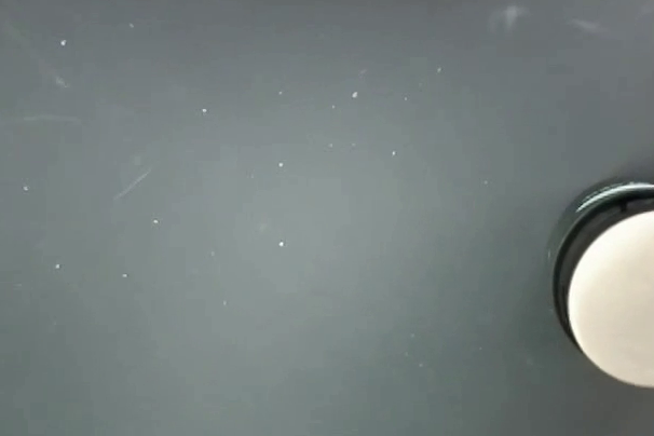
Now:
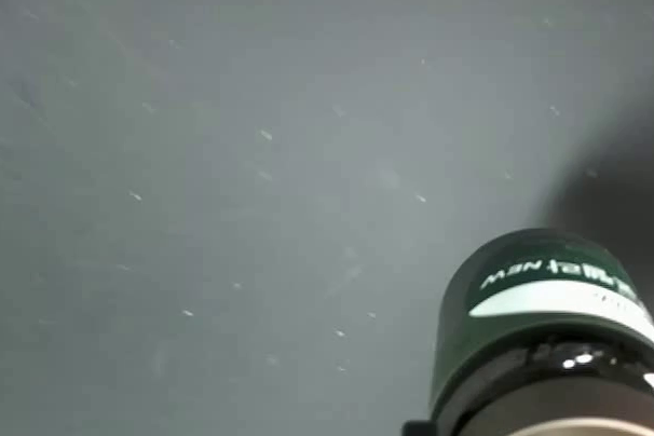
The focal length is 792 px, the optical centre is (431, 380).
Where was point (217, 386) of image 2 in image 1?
out of view
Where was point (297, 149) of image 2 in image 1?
[85, 55]
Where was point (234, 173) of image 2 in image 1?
[24, 75]
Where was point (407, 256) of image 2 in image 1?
[186, 164]
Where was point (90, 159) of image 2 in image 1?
out of view
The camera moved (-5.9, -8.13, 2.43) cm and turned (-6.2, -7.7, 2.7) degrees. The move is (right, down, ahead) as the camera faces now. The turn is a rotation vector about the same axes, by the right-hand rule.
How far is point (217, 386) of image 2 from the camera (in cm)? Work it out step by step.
Same point in image 1: out of view, so can't triangulate
Estimated depth ≈ 39.1 cm
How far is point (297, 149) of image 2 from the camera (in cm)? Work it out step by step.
Same point in image 1: (85, 55)
Lens distortion: small
With the camera's turn undone = (85, 55) rotated by (6.2, 7.7, -2.7) degrees = (175, -16)
Shift in y = -16 - 149 = -165 px
Pixels from centre = -16 - 380 = -396 px
Depth = (focal length * move down - pixels from centre * move ahead) / shift = (792 * (-8.13) - (-396) * 2.43) / (-165) = (-6438.96 - (-962.28)) / (-165) = -5476.68 / (-165) = 33.2 cm
